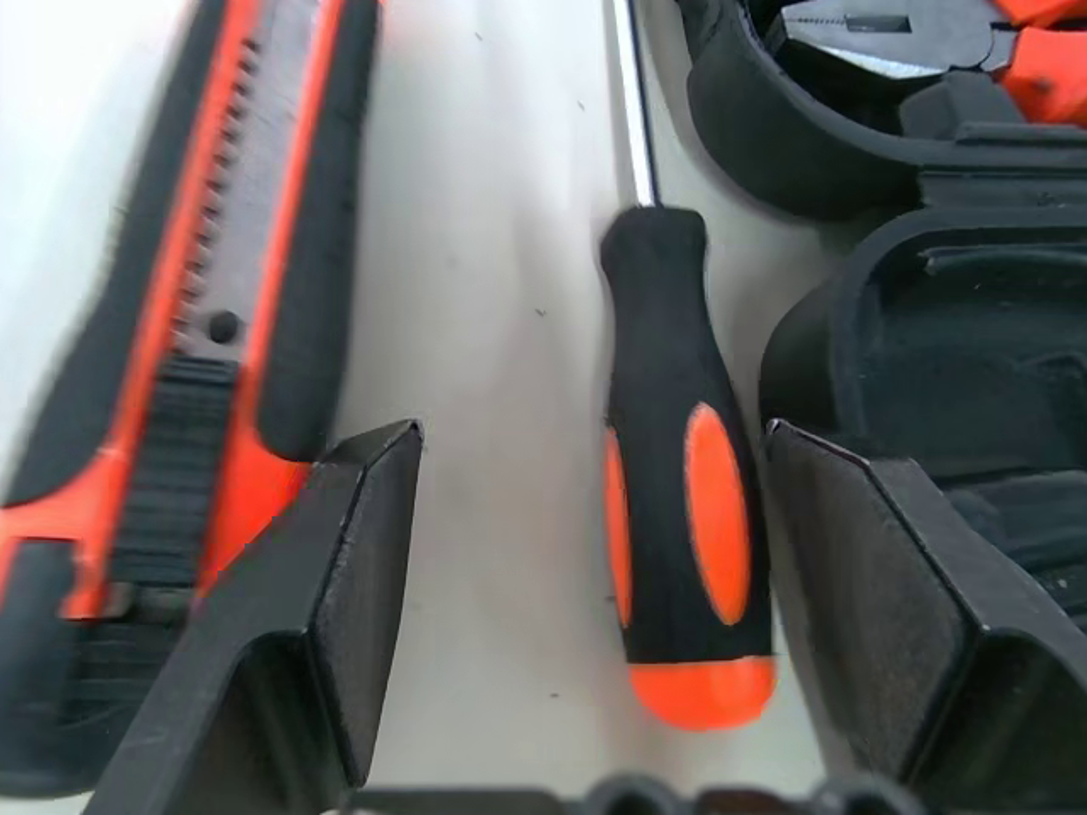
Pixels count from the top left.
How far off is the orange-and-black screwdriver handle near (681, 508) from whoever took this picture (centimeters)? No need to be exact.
10
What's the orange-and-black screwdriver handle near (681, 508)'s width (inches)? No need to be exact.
1
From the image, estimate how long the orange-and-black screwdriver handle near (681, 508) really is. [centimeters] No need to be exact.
9
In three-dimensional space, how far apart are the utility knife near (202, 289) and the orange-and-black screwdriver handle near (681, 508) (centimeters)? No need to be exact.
8
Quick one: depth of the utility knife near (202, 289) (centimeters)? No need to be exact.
10
